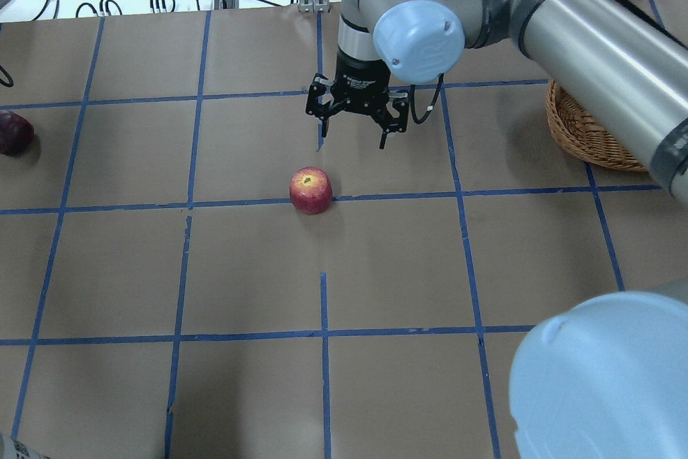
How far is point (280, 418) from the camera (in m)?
0.738
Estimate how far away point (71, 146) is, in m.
0.960
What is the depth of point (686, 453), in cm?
17.2
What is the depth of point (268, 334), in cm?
79.0
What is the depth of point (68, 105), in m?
1.004
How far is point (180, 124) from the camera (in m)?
0.971
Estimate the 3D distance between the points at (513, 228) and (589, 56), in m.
0.498
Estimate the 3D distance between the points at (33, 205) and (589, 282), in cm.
98.9
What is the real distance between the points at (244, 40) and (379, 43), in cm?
63.9
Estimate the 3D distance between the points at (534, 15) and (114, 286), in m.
0.737
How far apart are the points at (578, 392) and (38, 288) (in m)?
0.863
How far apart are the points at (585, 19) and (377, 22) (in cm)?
17.7
